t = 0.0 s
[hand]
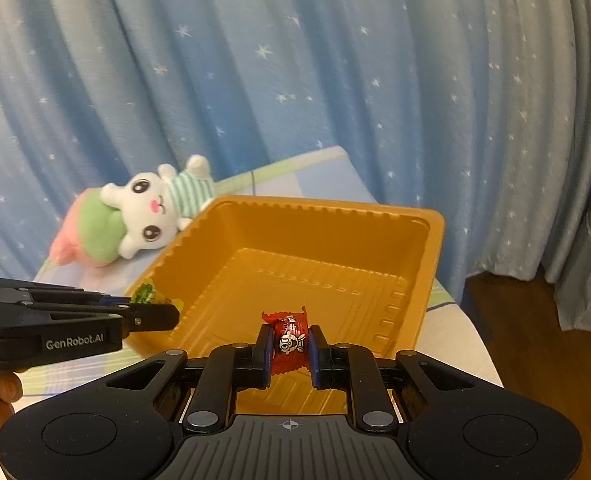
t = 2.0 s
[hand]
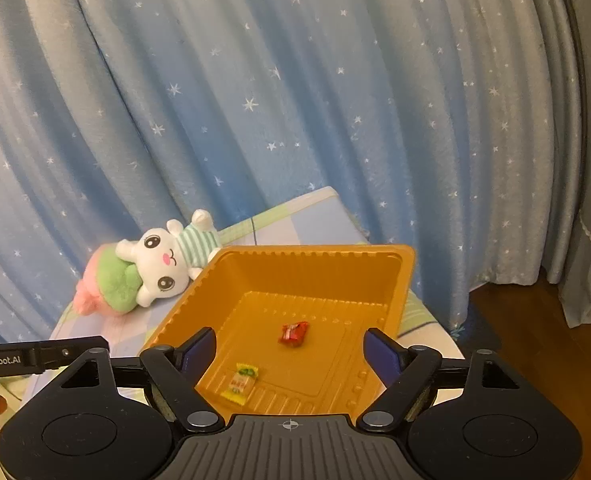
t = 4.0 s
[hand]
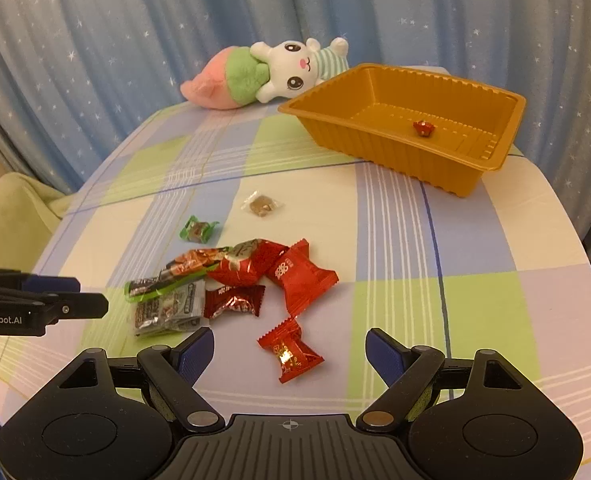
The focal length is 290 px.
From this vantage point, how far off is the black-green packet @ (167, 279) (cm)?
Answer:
25.8 centimeters
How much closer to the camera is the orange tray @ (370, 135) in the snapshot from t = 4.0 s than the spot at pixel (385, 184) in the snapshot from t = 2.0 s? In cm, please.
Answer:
47.7 centimeters
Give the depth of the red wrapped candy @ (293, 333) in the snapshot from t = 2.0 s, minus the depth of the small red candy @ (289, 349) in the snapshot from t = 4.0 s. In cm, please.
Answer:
11.9 centimeters
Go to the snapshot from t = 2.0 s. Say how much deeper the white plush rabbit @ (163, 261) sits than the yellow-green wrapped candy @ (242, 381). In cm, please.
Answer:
17.3 centimeters
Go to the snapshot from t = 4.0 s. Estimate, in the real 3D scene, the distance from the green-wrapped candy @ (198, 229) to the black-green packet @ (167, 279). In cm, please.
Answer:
7.9 centimeters
